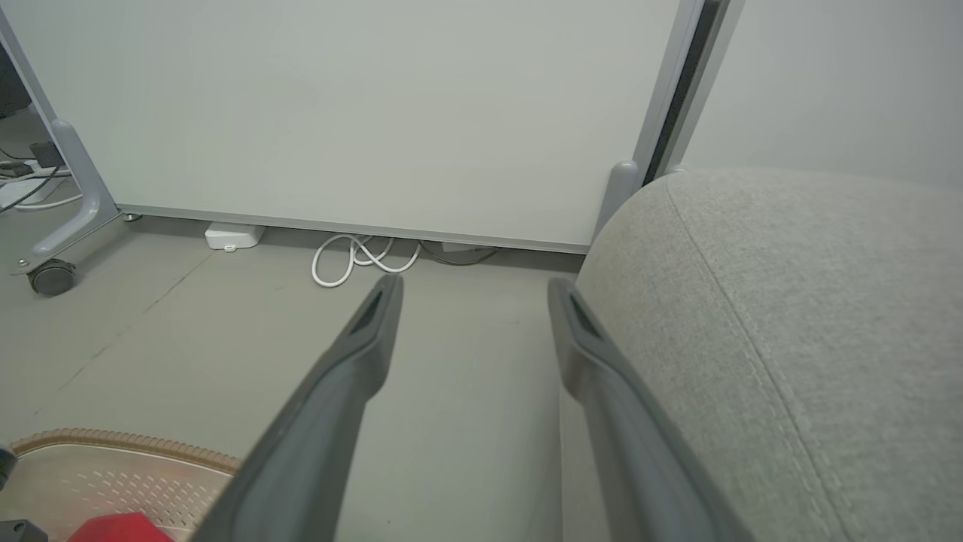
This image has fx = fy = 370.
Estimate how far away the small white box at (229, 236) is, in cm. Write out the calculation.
Actual span: about 9.8 cm
Edge pixels: (205, 235), (258, 239)
Span in the image = sqrt((258 - 205)^2 + (239 - 235)^2) = 53 px
Depth = focal length * actual span / span in the image = 370 * 9.8 / 53 = 68.4 cm
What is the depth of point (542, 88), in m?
0.51
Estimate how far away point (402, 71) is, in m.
0.51
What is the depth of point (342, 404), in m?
0.07
